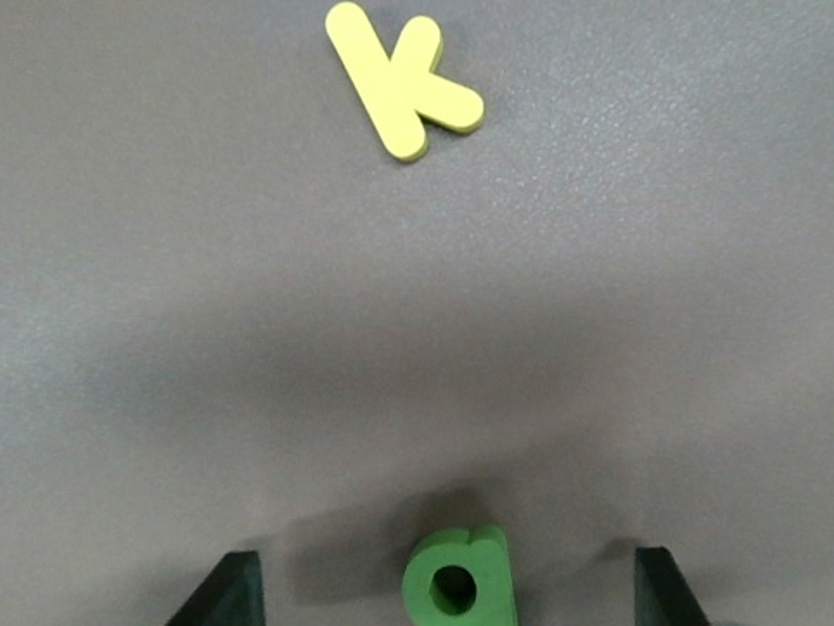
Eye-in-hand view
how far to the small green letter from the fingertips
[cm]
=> 0.8 centimeters
